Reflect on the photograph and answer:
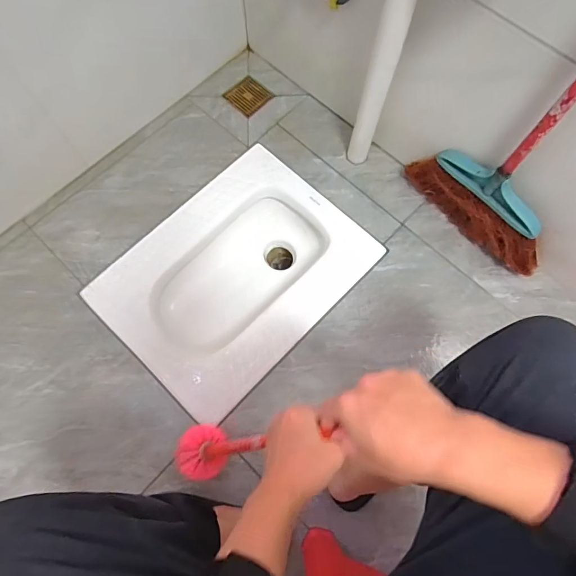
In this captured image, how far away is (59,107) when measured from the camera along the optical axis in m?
0.79

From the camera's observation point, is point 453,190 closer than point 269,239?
Yes

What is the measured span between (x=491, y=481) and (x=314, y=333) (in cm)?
57.6

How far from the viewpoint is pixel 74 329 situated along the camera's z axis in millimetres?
834

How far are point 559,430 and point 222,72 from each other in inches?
41.90

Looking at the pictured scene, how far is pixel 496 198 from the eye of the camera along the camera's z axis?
781 mm

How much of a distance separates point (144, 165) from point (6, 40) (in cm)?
35.2

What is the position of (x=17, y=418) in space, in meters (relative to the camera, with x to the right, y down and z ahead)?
(-0.530, 0.257, 0.780)

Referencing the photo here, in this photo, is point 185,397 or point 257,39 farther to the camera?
point 257,39

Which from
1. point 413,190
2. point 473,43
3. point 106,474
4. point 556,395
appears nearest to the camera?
point 556,395

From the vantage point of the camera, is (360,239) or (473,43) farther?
(360,239)

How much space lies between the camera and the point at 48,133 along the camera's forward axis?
816mm

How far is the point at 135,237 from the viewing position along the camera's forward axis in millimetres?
897

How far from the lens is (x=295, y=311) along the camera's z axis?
85.8cm

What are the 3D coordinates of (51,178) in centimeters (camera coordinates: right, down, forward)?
(-54.3, -25.2, 91.2)

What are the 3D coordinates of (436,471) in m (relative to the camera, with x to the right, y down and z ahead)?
(0.106, 0.131, 0.284)

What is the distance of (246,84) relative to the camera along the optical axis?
104.3 cm

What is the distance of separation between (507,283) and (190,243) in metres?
0.72

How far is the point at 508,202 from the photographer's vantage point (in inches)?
30.08

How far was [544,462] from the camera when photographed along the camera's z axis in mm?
263

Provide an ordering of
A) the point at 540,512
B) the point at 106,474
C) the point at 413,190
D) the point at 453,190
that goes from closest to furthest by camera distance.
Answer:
the point at 540,512 < the point at 106,474 < the point at 453,190 < the point at 413,190

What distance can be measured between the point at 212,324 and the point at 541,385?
706mm

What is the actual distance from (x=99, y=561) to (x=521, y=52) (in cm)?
83.2
